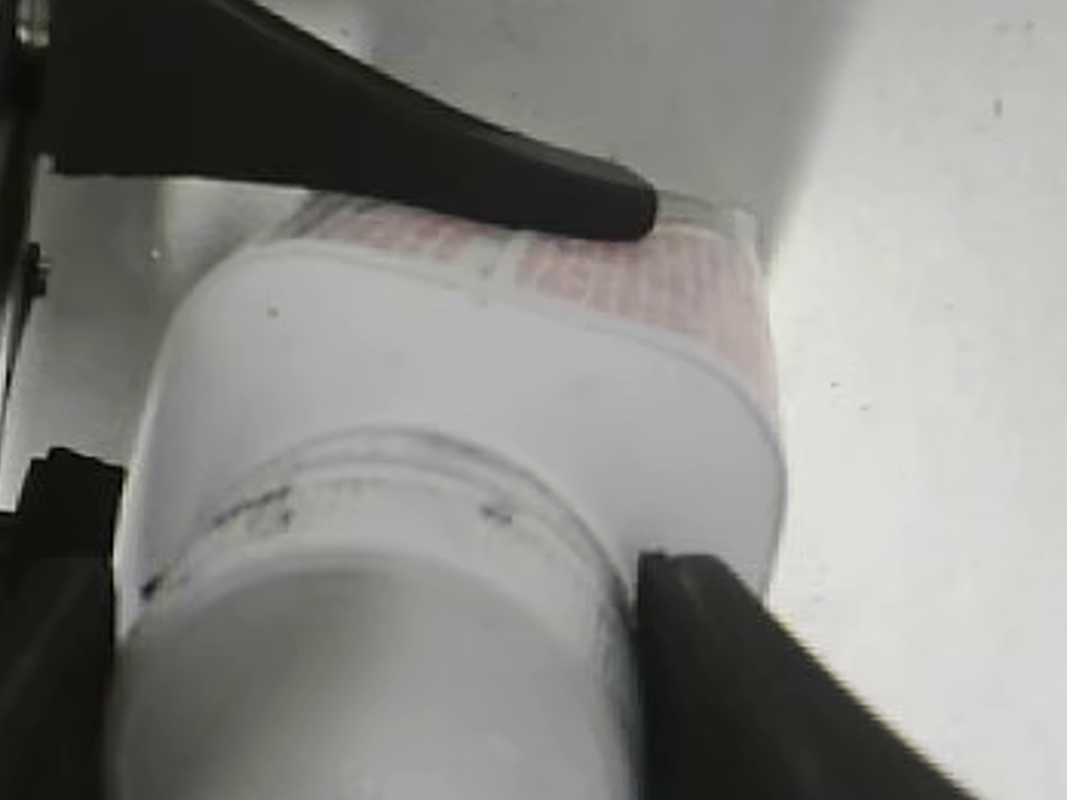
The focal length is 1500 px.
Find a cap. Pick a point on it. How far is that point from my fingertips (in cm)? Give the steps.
Where the fingertips would meet: pixel (381, 670), depth ≈ 12.1 cm
Cap: pixel (372, 795), depth ≈ 10.6 cm
Ahead = object depth − fingertip depth = 10.6 − 12.1 = -1.5 cm
Right of the fingertips ≈ -0.1 cm
Down from the fingertips ≈ 0.6 cm
Straight-line distance = √(ahead² + right² + down²) = √((-1.5)² + (-0.1)² + 0.6²) = 1.6 cm
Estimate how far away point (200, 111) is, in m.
0.153
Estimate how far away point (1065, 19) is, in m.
0.197
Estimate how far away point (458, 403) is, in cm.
12.4
